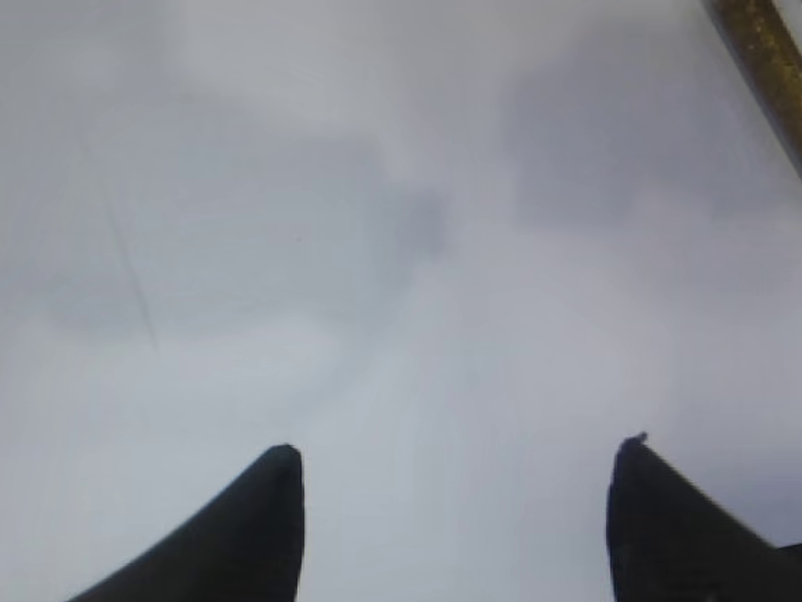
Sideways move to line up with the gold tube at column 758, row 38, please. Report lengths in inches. I'd say 3.6 inches right.
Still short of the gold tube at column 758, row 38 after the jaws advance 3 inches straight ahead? yes
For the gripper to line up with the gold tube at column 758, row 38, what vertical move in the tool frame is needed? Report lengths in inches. Roughly 2.9 inches up.
